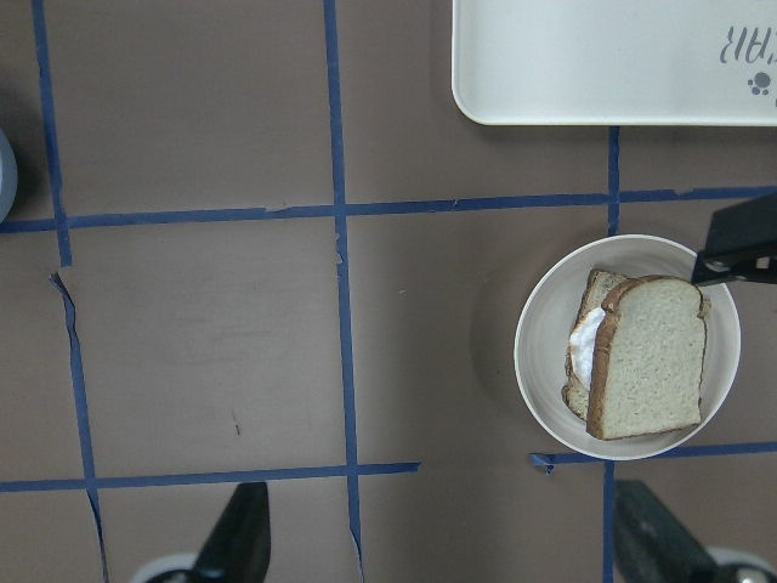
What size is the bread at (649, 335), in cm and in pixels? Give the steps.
Physical span ≈ 13.6 cm
Opposite edges: (642, 434), (654, 276)
Span in pixels = √((654 - 642)² + (434 - 276)²) = 158 px
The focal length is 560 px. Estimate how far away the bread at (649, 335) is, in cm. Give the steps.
Distance from the camera = focal length · physical span / span in pixels = 560 · 13.6 / 158 = 48.2 cm
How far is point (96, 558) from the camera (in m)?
0.530
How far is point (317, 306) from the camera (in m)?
0.503
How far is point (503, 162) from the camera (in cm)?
49.0
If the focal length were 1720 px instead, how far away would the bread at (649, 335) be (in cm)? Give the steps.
Distance from the camera = focal length · physical span / span in pixels = 1720 · 13.6 / 158 = 148.1 cm
